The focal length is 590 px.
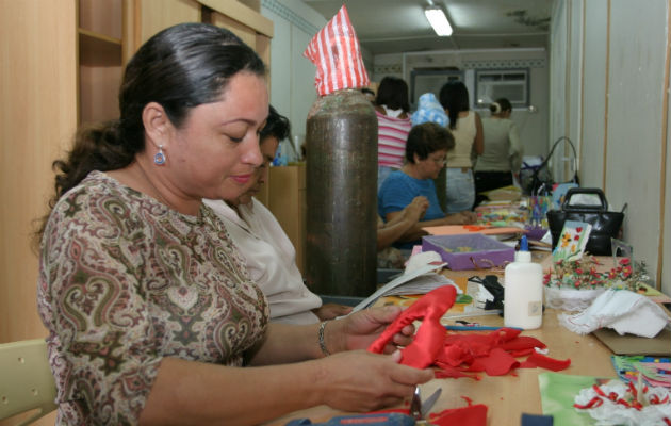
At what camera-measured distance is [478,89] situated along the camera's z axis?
1078 cm

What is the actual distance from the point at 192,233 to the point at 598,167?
2.67 metres

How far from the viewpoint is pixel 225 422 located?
3.08ft

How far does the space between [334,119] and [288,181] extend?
2722 mm

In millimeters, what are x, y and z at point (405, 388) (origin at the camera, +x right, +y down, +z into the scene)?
(117, 295, 984)

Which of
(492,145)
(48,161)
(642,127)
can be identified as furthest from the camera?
(492,145)

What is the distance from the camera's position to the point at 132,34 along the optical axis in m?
2.90

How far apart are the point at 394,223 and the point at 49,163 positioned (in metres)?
1.81

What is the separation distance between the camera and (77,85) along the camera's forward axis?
244 centimetres

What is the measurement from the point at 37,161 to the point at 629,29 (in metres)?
2.48

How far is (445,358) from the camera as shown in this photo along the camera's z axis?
1157 mm

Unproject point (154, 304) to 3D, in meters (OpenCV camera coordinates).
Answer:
(-0.33, 0.17, 1.06)

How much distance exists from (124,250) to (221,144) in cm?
27

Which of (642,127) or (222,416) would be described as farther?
(642,127)

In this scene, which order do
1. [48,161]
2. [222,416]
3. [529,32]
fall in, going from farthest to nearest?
[529,32]
[48,161]
[222,416]

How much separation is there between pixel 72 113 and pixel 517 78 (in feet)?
31.3

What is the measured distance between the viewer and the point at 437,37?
9.76 m

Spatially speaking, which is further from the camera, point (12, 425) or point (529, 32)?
point (529, 32)

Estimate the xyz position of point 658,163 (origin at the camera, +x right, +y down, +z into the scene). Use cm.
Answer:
(101, -16, 183)

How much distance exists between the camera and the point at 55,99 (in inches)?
95.7

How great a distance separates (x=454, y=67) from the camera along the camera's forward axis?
427 inches

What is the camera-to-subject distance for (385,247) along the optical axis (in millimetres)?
3250

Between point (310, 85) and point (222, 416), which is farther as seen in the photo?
point (310, 85)
